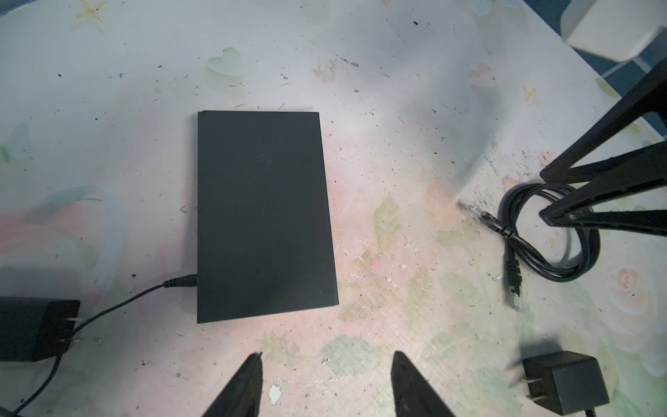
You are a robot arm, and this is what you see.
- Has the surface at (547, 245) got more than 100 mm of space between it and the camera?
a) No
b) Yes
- b) Yes
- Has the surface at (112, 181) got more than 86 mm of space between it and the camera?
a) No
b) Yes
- b) Yes
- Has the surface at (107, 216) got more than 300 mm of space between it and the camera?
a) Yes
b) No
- b) No
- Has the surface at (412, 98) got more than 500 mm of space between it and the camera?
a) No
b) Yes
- a) No
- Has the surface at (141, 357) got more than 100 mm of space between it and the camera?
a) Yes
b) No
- a) Yes
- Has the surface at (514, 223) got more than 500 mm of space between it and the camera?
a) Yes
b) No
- b) No
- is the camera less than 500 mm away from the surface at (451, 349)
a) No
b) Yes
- b) Yes
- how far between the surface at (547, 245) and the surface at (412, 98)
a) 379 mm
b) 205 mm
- b) 205 mm
